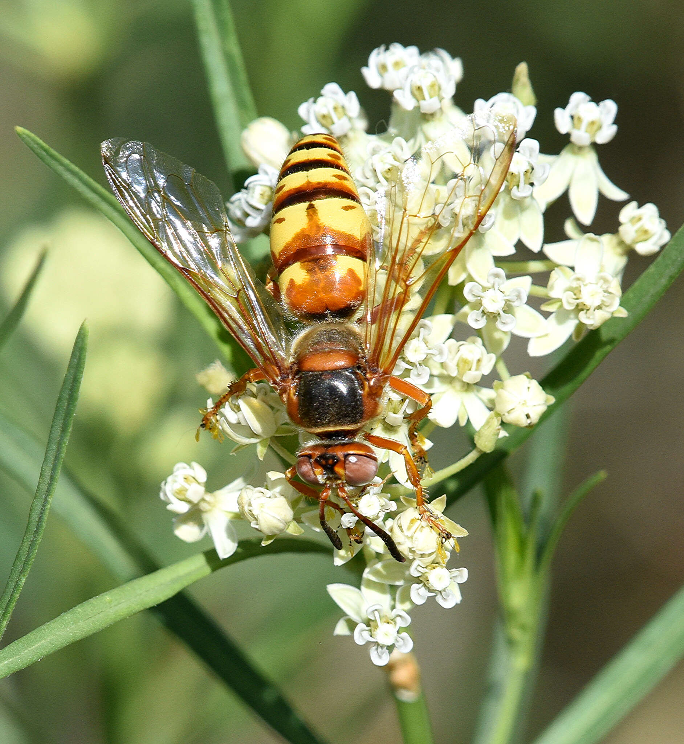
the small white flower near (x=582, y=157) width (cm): 0.8
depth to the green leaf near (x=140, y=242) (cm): 12.0
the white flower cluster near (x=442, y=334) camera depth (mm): 116
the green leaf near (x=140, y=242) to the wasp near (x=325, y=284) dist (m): 0.017
